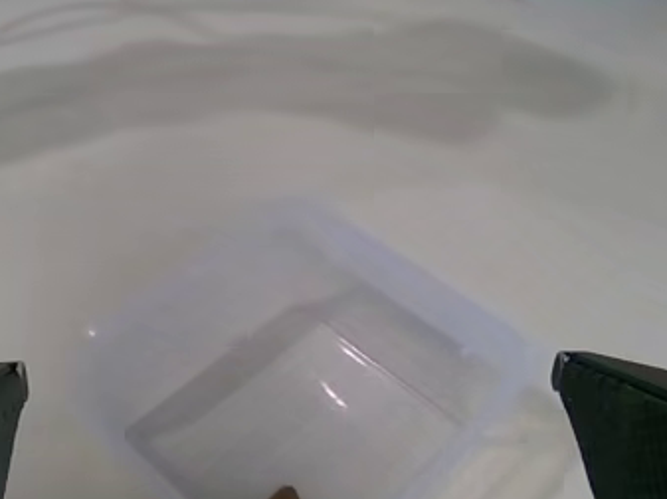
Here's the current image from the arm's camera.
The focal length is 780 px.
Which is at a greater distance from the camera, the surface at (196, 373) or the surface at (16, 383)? The surface at (196, 373)
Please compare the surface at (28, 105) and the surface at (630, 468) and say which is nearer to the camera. The surface at (630, 468)
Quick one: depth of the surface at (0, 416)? 9.0 centimetres
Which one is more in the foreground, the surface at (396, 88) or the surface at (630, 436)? The surface at (630, 436)
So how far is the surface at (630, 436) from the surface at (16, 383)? 7.4 centimetres
